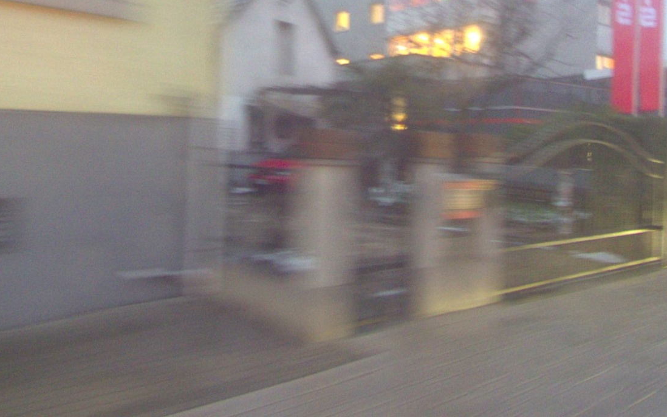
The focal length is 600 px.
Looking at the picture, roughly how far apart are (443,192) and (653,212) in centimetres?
507

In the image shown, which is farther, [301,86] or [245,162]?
[301,86]

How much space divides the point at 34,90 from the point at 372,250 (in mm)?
5476

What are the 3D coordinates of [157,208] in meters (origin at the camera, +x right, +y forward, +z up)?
(-1.52, 5.11, 0.00)

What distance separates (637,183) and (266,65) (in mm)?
11165

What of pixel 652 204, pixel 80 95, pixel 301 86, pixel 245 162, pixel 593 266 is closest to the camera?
pixel 80 95

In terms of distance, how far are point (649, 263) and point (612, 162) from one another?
154 cm

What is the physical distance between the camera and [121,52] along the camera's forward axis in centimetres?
480

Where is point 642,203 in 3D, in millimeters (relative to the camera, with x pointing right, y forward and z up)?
(4437, 9148, 89)

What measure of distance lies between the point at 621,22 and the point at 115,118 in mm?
19055

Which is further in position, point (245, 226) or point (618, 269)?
point (618, 269)

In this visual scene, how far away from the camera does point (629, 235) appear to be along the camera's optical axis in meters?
9.20

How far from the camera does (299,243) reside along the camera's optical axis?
8877mm

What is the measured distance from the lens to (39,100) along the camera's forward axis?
172 inches

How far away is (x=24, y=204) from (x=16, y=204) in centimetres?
6

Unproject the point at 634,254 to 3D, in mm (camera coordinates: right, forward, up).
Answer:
(4292, 9127, -612)

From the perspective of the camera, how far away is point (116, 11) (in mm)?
4666

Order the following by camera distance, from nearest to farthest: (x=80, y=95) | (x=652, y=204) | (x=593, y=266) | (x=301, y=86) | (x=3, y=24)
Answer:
(x=3, y=24) < (x=80, y=95) < (x=593, y=266) < (x=652, y=204) < (x=301, y=86)

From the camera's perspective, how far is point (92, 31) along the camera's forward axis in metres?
4.61

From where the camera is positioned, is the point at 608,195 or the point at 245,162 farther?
the point at 608,195

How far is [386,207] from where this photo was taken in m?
5.04

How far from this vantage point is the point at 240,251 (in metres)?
7.83

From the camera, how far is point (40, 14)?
428cm
